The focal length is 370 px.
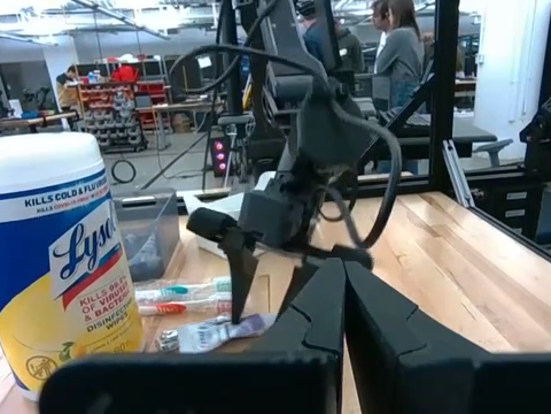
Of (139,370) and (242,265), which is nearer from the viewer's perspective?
(139,370)

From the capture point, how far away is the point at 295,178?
0.336m

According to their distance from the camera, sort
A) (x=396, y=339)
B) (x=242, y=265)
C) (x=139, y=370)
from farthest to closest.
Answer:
(x=242, y=265) > (x=396, y=339) > (x=139, y=370)

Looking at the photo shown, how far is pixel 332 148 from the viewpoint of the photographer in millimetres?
305

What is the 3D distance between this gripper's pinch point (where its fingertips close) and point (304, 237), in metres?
0.239

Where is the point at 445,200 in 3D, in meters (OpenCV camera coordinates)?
(0.328, -0.012, 0.688)

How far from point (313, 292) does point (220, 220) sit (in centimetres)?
28.0

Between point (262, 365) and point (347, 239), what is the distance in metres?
0.562

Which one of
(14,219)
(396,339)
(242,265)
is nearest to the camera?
(396,339)

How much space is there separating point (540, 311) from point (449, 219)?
25.4 cm

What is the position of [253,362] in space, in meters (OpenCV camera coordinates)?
(-0.002, 0.015, 0.036)

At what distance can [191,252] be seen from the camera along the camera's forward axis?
586 mm

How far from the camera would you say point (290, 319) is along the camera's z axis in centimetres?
7.0

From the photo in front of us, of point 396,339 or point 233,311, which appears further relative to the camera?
point 233,311

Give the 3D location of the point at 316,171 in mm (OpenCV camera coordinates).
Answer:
(37, -31, 333)

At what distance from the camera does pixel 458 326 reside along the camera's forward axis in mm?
364

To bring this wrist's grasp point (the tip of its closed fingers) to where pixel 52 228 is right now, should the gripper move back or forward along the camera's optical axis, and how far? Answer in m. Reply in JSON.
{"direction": "forward", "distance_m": 0.148}

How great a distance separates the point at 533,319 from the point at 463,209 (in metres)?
0.307

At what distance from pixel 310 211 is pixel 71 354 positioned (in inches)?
8.63

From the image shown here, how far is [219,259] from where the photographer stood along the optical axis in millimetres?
557

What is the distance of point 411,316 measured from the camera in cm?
6.9

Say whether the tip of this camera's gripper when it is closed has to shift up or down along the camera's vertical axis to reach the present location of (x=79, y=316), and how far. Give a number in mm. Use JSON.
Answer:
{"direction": "down", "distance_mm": 60}

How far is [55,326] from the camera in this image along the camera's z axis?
27.9cm

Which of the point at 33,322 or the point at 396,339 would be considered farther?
the point at 33,322

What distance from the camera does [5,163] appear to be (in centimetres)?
23.3

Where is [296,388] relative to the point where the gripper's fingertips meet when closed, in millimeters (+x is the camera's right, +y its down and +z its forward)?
(-18, -3, -72)

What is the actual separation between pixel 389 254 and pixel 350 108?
27.3cm
